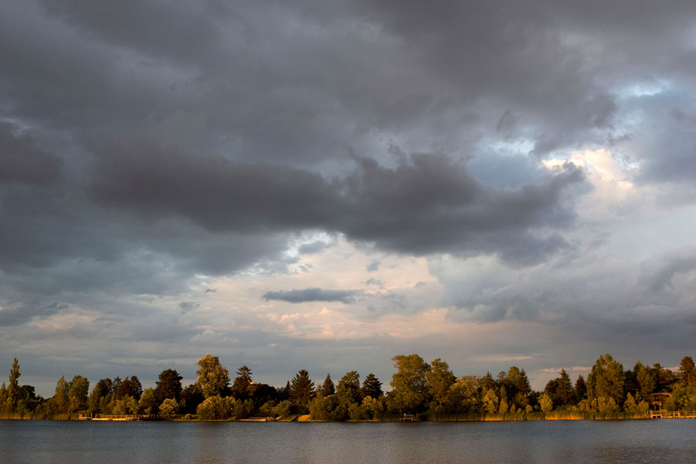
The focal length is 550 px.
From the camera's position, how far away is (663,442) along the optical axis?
70.1 metres

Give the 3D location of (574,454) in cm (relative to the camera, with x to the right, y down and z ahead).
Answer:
(2444, 2394, 5947)

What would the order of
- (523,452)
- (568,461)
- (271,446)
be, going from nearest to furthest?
(568,461), (523,452), (271,446)

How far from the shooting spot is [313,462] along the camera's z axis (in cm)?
5650

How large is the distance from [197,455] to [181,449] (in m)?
9.03

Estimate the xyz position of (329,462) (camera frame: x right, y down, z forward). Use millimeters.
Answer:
(-1884, 23850, 57250)

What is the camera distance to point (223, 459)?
5984cm

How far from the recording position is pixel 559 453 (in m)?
60.7

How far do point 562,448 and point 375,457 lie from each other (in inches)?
912

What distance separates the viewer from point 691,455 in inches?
2164

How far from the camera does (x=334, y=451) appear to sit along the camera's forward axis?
69.0 m

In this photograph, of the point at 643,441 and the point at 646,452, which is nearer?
the point at 646,452

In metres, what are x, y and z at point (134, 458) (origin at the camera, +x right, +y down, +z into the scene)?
(-23.55, 25.08, 61.03)

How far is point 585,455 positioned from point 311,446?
1404 inches

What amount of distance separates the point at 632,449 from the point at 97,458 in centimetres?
6010

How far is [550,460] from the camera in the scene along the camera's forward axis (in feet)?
179

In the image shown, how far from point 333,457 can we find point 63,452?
117ft

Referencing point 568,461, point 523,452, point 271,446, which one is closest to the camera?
point 568,461

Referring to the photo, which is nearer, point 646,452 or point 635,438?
point 646,452

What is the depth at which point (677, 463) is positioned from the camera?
4894 centimetres

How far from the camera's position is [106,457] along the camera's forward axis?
6309 cm

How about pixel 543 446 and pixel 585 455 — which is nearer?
pixel 585 455

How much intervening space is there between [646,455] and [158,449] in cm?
5803
